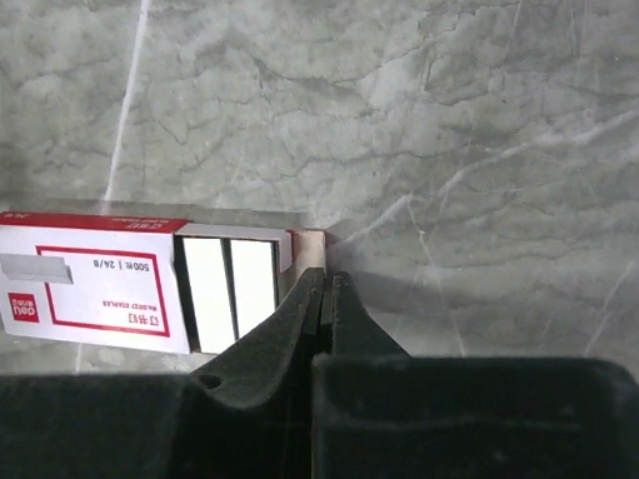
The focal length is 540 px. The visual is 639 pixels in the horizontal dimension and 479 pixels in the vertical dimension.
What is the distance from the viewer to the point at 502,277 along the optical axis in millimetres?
138

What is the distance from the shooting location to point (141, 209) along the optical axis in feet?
0.54

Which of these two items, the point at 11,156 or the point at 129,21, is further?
the point at 11,156

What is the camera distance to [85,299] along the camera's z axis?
0.552 feet

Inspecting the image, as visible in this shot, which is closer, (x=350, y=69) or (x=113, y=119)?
(x=350, y=69)

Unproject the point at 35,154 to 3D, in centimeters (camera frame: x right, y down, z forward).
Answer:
(-8.8, -2.6, 17.1)

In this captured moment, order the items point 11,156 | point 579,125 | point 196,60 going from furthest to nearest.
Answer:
point 11,156 > point 196,60 > point 579,125

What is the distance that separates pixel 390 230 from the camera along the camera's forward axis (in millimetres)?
143

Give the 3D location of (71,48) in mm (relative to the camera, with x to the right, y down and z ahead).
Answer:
(-70, -54, 154)

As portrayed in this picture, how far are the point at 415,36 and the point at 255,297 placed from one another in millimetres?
81

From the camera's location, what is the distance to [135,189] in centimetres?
16.4

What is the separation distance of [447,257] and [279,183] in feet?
0.16

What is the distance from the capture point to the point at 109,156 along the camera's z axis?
0.16 m

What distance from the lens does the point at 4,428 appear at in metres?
0.03

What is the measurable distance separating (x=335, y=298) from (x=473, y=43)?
0.07 meters

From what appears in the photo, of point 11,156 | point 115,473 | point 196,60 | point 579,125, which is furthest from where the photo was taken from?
point 11,156

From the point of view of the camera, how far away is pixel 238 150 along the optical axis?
0.489ft

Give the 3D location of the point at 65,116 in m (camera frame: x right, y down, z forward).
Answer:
(-0.075, -0.036, 0.163)

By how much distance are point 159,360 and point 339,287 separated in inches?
3.35

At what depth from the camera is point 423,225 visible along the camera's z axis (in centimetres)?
14.0

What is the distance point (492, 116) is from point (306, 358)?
0.242ft

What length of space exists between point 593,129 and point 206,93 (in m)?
0.10

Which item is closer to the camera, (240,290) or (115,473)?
(115,473)
